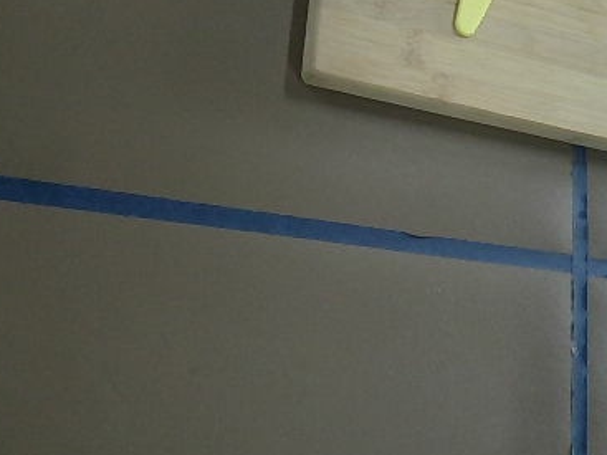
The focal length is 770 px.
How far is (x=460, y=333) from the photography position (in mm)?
380

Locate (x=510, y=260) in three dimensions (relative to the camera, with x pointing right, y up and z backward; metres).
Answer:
(0.107, -0.017, -0.394)

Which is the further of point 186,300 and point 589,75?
point 589,75

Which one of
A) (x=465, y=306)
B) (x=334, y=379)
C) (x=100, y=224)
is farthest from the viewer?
(x=465, y=306)

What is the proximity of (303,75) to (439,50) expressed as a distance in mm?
72

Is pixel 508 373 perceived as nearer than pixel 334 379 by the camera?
No

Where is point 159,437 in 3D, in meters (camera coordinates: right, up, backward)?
(-0.059, -0.087, -0.331)

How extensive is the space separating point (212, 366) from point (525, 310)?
163 mm

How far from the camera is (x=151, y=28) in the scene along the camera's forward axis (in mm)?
351

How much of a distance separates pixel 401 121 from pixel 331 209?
0.197 ft

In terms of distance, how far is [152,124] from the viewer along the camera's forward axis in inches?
13.63

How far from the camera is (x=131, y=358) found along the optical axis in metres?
0.33

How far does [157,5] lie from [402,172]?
0.14 m

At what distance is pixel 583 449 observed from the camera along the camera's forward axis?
0.39 meters

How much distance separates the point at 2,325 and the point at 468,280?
0.21m

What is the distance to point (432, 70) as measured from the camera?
0.38 m

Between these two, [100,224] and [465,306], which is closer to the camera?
[100,224]

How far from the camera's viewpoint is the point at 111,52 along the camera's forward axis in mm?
345

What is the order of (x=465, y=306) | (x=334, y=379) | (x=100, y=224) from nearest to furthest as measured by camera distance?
1. (x=100, y=224)
2. (x=334, y=379)
3. (x=465, y=306)

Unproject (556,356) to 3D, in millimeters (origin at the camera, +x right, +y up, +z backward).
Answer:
(131, -67, -395)

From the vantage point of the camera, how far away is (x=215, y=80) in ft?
1.17

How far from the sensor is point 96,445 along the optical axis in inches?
12.73

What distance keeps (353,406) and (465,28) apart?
19.4 cm
